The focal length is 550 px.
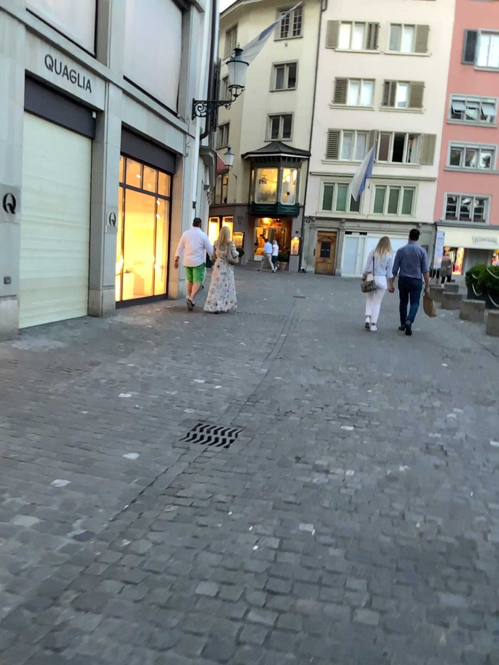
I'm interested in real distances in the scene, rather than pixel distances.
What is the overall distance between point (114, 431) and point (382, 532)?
2005mm

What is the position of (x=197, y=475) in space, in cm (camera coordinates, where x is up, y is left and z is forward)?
(-87, 30, 321)

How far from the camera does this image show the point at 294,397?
16.3ft

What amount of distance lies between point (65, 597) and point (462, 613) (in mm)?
1472

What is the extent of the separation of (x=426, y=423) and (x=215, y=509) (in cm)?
229

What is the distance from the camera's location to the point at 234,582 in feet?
7.15

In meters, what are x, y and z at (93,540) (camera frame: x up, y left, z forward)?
(-0.95, 0.68, 2.44)

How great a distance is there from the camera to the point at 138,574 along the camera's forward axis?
86.8 inches

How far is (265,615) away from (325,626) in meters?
0.21

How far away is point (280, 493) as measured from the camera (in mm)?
3010

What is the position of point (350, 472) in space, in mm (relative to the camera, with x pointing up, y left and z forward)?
(-890, -617, 3342)

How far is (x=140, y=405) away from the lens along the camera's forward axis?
4477 mm

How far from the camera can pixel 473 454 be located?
12.4ft

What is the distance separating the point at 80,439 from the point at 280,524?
1614 millimetres

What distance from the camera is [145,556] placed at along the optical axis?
2.34m

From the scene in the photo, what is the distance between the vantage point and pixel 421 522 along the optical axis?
2742 mm

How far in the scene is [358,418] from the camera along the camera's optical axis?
14.6ft
